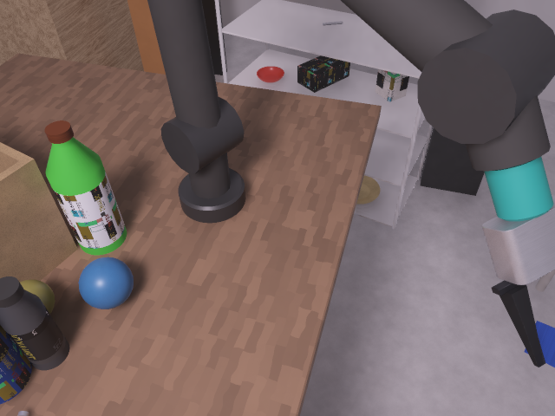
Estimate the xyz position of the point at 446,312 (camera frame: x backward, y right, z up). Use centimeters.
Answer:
(-149.1, 52.6, -32.6)

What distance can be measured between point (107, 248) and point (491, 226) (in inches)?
20.21

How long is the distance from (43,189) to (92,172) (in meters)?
0.068

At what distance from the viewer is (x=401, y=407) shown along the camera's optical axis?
4.215 ft

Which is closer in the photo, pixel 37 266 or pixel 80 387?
pixel 80 387

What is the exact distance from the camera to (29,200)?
598mm

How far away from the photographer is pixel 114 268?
1.961 ft

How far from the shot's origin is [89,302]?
23.42 inches

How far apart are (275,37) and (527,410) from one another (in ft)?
4.239

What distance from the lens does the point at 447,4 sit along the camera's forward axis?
36.2 centimetres

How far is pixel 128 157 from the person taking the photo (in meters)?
0.853

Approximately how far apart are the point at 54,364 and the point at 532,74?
1.889 feet

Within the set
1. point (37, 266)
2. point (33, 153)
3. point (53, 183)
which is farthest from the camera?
point (33, 153)

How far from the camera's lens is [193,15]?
0.543 metres

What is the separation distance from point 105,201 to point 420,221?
4.451 feet

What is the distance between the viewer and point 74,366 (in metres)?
0.572

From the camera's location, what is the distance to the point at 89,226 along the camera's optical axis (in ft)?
2.136

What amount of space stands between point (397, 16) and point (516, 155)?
0.142 metres

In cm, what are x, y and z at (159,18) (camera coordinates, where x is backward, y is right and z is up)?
(-54.0, -13.3, 21.4)

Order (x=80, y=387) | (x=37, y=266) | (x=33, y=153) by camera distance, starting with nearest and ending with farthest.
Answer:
1. (x=80, y=387)
2. (x=37, y=266)
3. (x=33, y=153)

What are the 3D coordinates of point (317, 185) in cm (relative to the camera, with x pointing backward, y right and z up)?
(-79.1, 6.7, 3.8)

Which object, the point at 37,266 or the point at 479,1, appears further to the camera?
the point at 479,1
